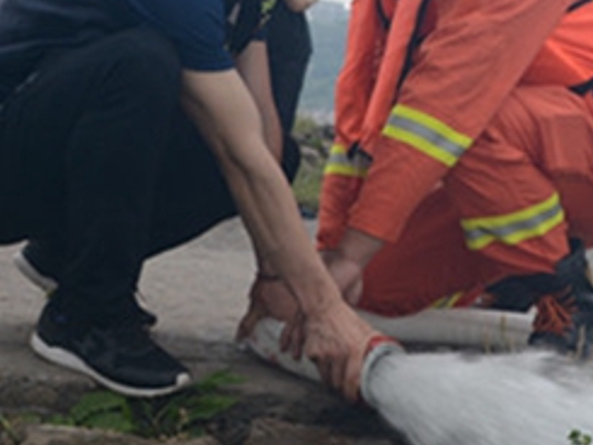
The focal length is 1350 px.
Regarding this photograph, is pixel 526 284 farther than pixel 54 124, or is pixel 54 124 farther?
pixel 526 284

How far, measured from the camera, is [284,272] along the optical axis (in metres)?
2.85

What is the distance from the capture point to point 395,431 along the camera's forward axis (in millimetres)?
2860

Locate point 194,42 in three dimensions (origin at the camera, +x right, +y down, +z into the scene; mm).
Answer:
(-209, -374, 2821)

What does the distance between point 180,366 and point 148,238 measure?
0.34 meters

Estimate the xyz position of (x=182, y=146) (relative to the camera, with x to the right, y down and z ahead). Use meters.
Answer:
(-0.26, -0.17, 3.10)

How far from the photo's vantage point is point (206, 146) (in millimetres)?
3105

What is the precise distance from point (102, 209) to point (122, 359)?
32cm

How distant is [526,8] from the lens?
327 centimetres

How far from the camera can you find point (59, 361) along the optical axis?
2998mm

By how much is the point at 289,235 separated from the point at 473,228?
68 centimetres

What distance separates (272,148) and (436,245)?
526 millimetres

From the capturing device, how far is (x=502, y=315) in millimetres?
3562

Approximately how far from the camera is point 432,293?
146 inches

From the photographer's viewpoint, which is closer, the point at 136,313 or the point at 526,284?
the point at 136,313

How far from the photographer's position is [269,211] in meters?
2.85

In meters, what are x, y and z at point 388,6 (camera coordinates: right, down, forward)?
(0.25, -0.59, 3.65)

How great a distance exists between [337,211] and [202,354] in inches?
23.3

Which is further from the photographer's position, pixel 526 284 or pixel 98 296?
pixel 526 284

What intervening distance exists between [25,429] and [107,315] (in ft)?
1.05

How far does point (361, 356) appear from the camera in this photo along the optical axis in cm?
282
